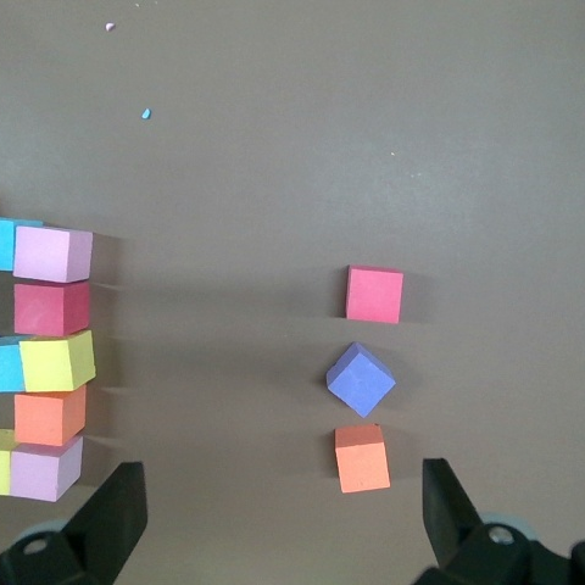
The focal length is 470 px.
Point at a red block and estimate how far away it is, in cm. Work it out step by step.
Location: (51, 310)
Edge pixels: (52, 283), (52, 335)
Apparent size = 335 - 283 = 52 px
Physical size ≈ 6.2 cm
Distance from the camera = focal length · physical size / apparent size = 470 · 6.2 / 52 = 56.0 cm
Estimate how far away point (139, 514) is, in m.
0.147
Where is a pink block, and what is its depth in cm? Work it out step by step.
Location: (374, 297)
Edge pixels: (371, 321), (376, 266)
Apparent size = √((376 - 371)² + (321 - 266)²) = 55 px
Physical size ≈ 6.3 cm
Distance from the camera = focal length · physical size / apparent size = 470 · 6.3 / 55 = 53.8 cm
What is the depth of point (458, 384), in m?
0.613
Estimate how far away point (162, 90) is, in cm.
56.9
